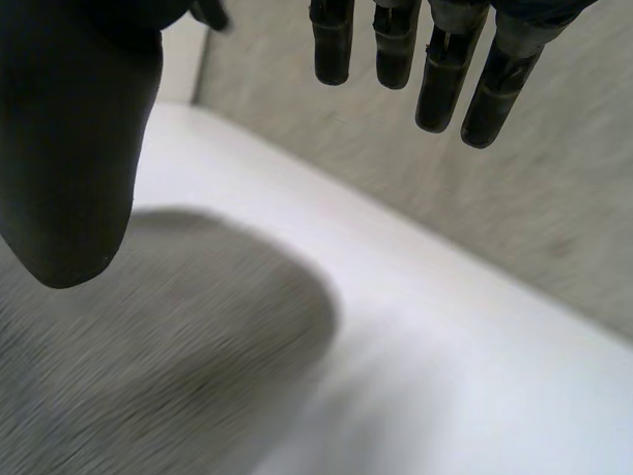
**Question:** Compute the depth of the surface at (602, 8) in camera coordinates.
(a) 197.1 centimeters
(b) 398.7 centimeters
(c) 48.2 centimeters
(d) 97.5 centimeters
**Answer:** c

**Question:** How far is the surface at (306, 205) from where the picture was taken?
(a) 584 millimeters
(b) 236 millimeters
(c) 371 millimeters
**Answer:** a

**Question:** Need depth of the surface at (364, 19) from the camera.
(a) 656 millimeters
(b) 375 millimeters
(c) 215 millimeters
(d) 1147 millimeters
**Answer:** a

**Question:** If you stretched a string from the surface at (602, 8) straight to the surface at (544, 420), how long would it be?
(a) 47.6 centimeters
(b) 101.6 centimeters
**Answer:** a

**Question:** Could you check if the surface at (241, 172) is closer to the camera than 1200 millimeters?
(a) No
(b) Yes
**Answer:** b

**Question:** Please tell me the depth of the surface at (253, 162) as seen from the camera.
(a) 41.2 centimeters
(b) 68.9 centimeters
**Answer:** b

